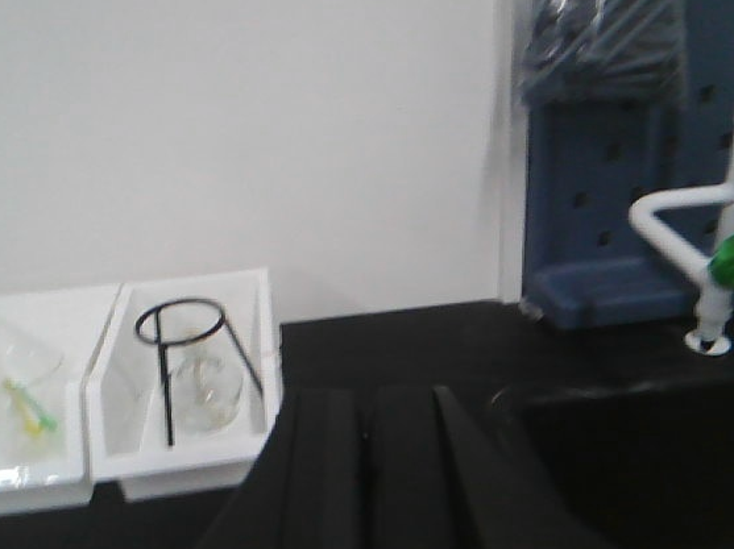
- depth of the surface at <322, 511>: 8.4 centimetres
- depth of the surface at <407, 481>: 9.3 centimetres
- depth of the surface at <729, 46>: 70.8 centimetres
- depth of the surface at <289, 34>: 67.4 centimetres
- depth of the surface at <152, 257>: 76.6 centimetres
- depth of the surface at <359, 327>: 81.0 centimetres
